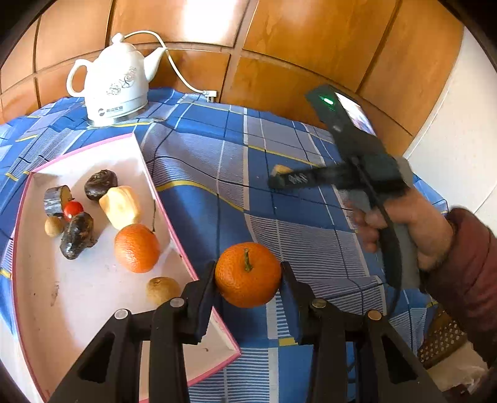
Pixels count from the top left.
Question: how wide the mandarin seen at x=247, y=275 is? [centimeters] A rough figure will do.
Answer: 4 cm

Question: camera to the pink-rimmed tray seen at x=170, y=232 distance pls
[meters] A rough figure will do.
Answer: 0.15 m

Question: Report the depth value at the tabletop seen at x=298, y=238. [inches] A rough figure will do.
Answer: 9 in

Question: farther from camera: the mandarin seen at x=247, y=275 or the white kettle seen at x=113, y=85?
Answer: the white kettle

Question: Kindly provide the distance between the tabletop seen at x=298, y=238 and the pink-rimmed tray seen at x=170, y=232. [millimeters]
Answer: 149 mm

